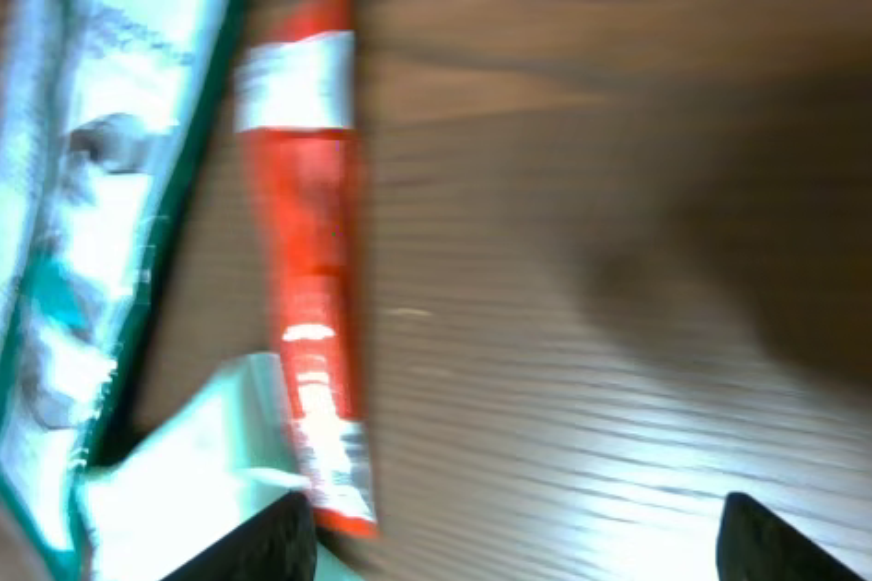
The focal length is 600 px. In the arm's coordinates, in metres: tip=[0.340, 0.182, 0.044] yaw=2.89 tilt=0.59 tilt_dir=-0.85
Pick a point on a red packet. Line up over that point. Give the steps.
Red packet: at (297, 130)
Going straight down, the gripper lands at: (623, 454)
Offset right in the picture ≈ -0.089 m
Offset up in the picture ≈ 0.080 m
Picture right, in the arm's axes = (cos(yaw), sin(yaw)) = (cos(2.89), sin(2.89)) = (-0.969, 0.249)
Picture up, in the arm's axes = (-sin(yaw), cos(yaw)) = (-0.249, -0.969)
Move = offset right · picture right + offset up · picture up = -0.089 · (-0.969, 0.249) + 0.080 · (-0.249, -0.969) = (0.066, -0.100) m
New position = tip + move = (0.340, 0.182) + (0.066, -0.100) = (0.406, 0.082) m
Distance to move = √(0.066² + (-0.100)²) = 0.120 m
Lined up to begin with (within 0.02 m)? 0.120 ≥ 0.02, so no
